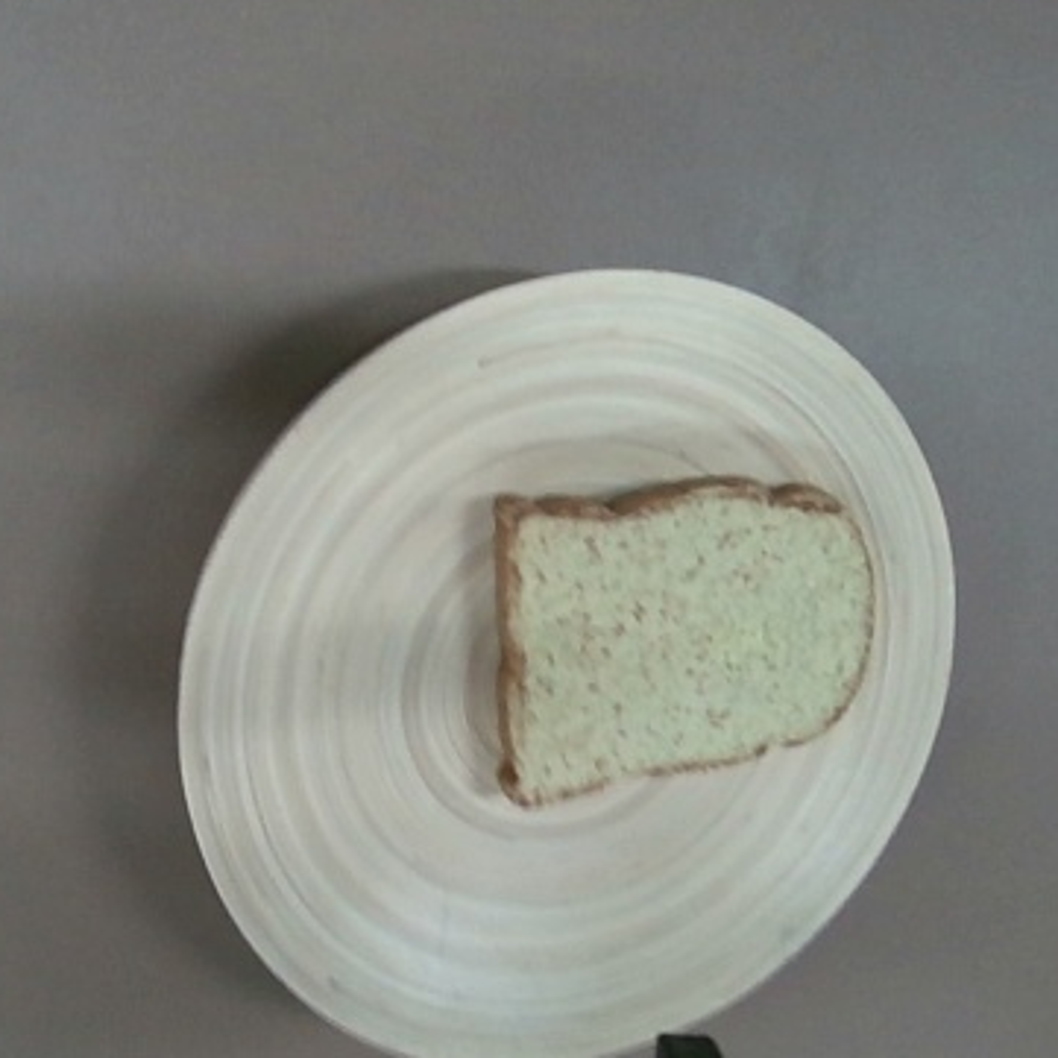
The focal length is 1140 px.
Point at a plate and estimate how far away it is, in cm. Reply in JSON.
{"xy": [470, 930], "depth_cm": 45.1}
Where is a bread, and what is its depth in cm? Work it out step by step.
Position in the image: (684, 622)
Endpoints: (503, 652), (871, 619)
Apparent span = sqrt((871 - 503)^2 + (652 - 619)^2) = 369 px
True span ≈ 14.4 cm
Distance from the camera = focal length * true span / apparent span = 1140 * 14.4 / 369 = 44.5 cm
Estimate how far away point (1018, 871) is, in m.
0.555
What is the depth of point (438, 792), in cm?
43.9
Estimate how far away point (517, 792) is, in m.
0.432
